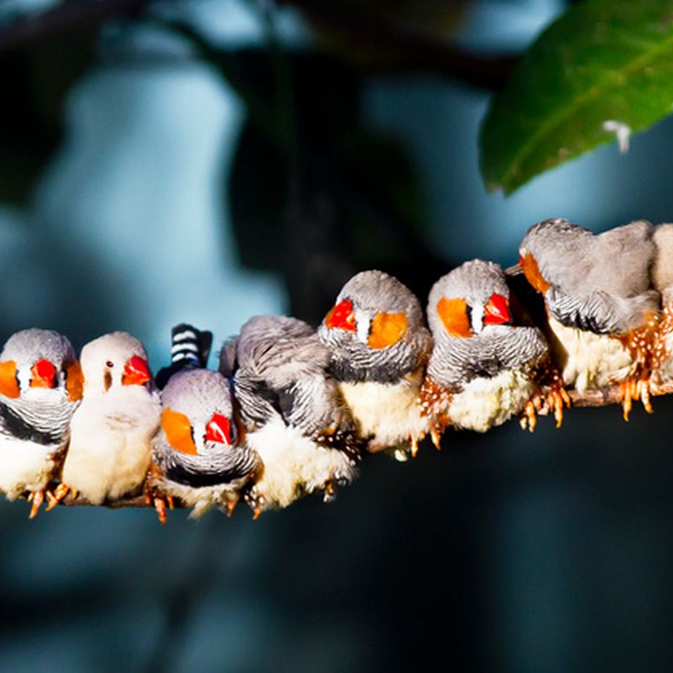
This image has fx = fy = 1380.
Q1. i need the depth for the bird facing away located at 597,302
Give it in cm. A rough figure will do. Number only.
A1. 51

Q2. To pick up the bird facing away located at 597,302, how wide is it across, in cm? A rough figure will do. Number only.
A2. 4

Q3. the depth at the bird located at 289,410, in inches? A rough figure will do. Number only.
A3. 20

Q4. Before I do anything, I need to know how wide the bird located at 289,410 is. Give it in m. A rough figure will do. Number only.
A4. 0.04

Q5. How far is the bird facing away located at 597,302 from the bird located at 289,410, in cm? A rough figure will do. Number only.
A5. 12

